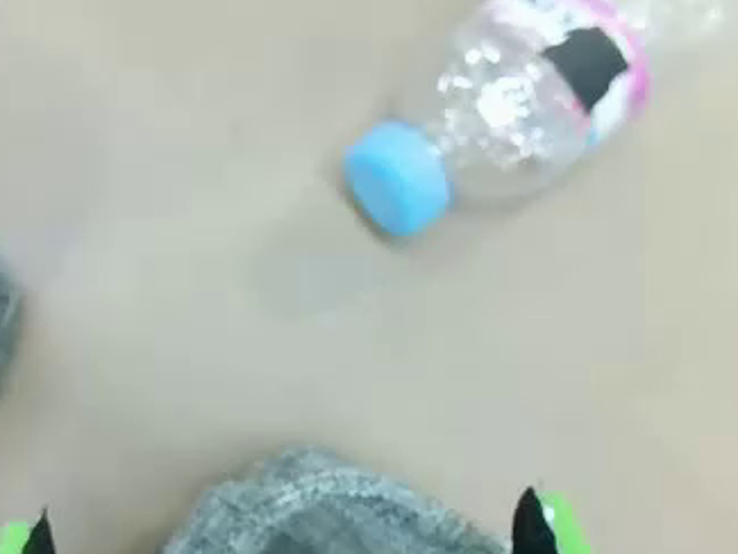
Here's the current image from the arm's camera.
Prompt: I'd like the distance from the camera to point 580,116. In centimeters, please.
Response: Maybe 24 cm.

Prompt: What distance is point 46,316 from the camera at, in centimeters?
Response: The camera is 23 cm from point 46,316.

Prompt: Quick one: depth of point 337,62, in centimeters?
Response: That's 27 cm.

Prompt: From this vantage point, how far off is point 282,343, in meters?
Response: About 0.25 m.

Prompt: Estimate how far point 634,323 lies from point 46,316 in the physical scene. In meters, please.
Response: Looks like 0.20 m.

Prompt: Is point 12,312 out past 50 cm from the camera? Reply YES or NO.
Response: NO

